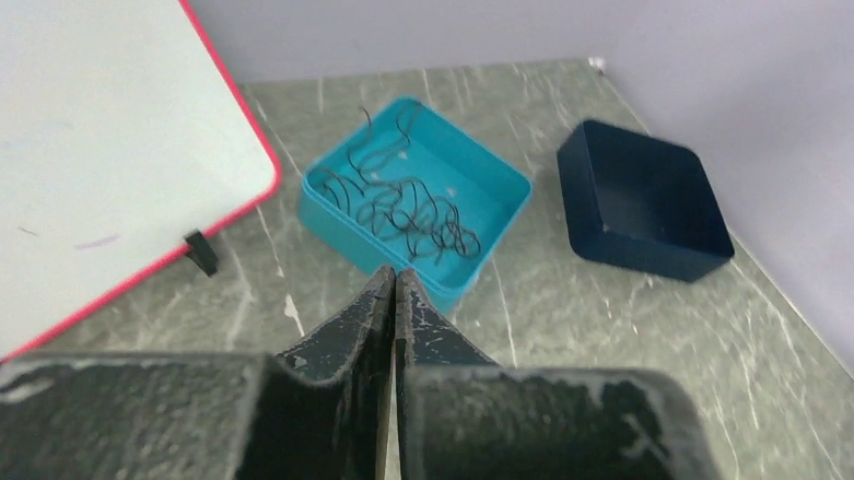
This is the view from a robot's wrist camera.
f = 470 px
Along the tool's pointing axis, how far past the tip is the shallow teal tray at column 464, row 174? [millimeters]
~318 millimeters
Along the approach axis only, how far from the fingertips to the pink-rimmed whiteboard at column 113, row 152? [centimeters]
~17.8 centimeters
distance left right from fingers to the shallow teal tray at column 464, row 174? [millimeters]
Right: 60 millimeters
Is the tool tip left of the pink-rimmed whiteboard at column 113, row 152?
Nope
